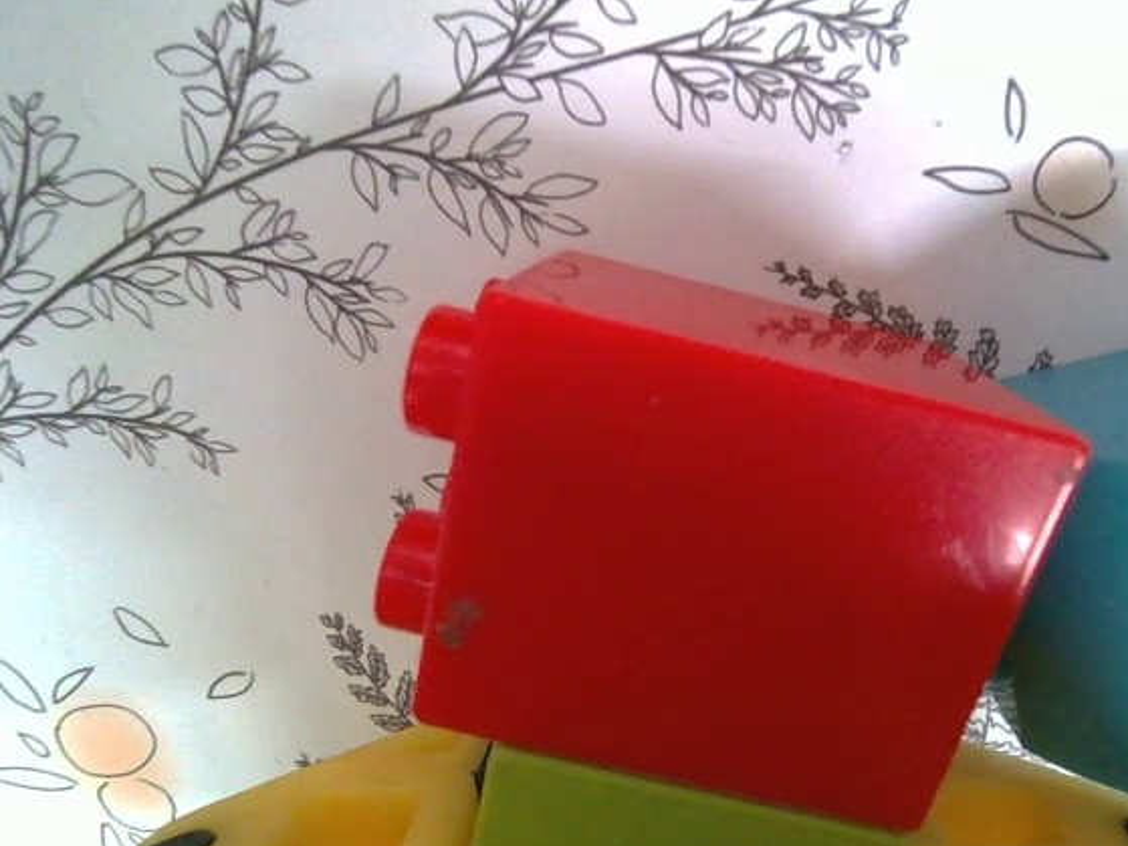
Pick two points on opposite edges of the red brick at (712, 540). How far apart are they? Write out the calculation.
Actual span ~ 3.9 cm
Edges: (449, 475), (1015, 616)
Apparent span = sqrt((1015 - 449)**2 + (616 - 475)**2) = 583 px
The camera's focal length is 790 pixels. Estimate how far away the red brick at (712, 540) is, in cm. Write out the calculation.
Distance = focal length * actual span / apparent span = 790 * 3.9 / 583 = 5.3 cm
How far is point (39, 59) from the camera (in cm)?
7.2
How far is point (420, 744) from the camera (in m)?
0.079
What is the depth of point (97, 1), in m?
0.070
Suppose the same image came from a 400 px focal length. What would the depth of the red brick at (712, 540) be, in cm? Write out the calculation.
Distance = focal length * actual span / apparent span = 400 * 3.9 / 583 = 2.7 cm
